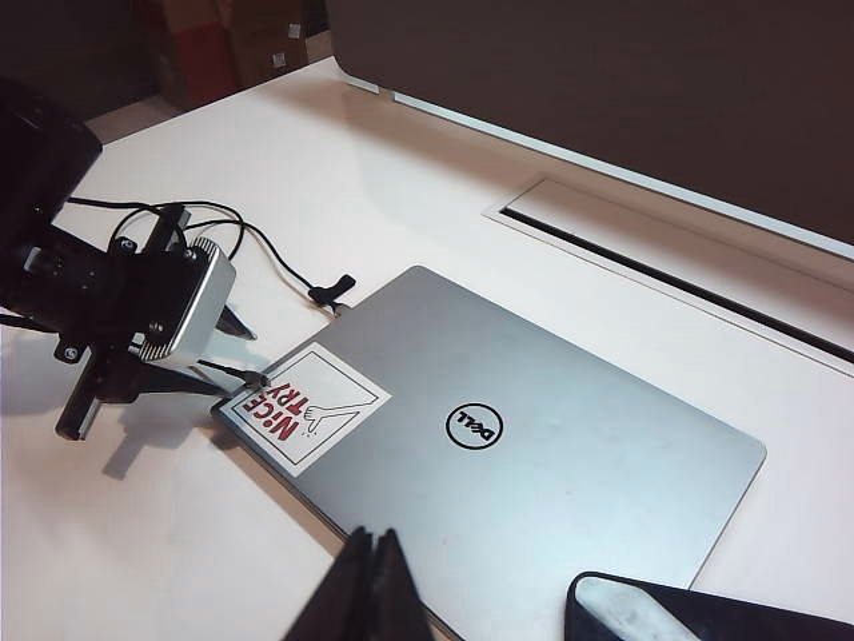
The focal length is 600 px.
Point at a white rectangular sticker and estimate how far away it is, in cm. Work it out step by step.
Pixel: (318, 399)
Endpoints: (258, 443), (350, 366)
Size in pixels = √((350 - 258)² + (443 - 366)²) = 120 px
Physical size ≈ 9.0 cm
Depth = focal length × physical size / size in pixels = 600 × 9.0 / 120 = 45.0 cm
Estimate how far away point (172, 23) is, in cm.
241.1
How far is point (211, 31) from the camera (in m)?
2.520
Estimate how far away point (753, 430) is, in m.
0.443
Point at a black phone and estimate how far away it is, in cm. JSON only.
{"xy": [609, 608], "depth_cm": 33.3}
